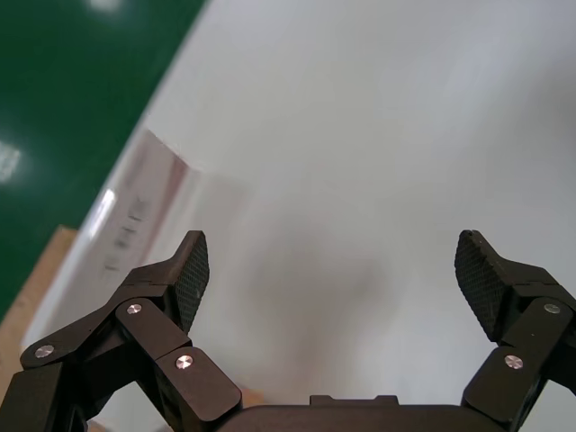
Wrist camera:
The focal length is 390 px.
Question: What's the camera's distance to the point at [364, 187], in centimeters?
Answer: ~36.7 centimeters.

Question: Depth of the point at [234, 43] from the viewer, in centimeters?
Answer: ~45.8 centimeters.

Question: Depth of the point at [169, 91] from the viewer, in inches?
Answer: ~18.2 inches.

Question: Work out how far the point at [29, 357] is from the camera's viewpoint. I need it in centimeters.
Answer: ~9.2 centimeters.

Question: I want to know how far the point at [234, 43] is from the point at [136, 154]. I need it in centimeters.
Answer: ~19.8 centimeters.

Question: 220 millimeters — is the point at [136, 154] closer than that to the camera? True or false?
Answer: False.

